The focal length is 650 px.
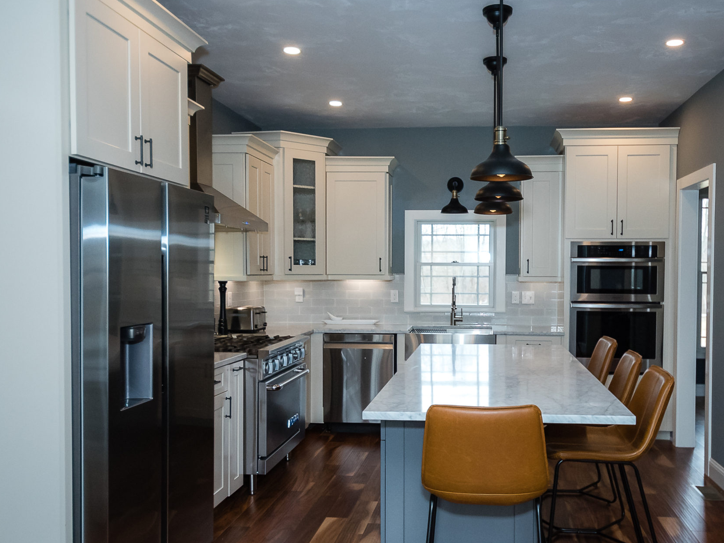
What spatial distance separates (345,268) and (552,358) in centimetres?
264

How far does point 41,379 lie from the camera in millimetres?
2267

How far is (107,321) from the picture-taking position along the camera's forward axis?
232cm

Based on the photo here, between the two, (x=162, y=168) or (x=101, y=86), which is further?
(x=162, y=168)

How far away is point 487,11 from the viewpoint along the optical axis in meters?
3.23

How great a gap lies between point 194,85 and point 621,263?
3704 mm

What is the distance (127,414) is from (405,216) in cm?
422

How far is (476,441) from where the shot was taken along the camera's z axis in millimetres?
2081

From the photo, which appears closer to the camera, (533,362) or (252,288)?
(533,362)

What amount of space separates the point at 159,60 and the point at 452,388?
6.25 ft

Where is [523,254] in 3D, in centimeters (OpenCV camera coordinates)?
(148, -15, 590)

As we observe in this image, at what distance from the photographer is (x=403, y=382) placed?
2840mm

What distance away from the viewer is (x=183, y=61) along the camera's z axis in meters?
3.15

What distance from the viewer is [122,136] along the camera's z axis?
2.57 metres

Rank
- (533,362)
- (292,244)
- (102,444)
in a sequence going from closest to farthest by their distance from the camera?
(102,444) < (533,362) < (292,244)

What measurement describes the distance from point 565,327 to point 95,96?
14.2 feet

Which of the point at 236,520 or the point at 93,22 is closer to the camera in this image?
the point at 93,22

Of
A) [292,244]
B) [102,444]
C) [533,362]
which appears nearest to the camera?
[102,444]

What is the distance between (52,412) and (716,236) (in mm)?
4212

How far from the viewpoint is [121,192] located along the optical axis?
7.84ft

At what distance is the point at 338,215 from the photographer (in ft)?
19.5

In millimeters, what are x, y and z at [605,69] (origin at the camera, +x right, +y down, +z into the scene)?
(1671, -1381, 4483)

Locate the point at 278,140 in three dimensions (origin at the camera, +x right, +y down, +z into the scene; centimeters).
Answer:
(-71, -112, 559)
